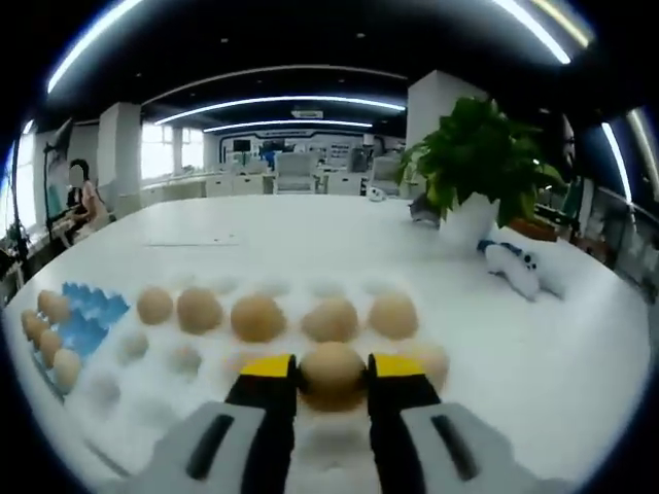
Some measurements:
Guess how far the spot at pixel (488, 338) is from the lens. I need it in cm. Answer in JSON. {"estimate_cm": 17.2}
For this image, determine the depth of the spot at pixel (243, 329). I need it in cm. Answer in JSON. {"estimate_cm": 13.8}
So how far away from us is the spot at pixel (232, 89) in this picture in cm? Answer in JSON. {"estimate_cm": 307.2}
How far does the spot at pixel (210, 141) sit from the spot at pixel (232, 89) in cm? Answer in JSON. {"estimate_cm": 254.4}
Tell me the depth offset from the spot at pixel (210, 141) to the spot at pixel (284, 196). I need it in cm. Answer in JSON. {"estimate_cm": -417.7}
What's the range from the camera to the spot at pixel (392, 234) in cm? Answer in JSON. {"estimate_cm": 46.5}
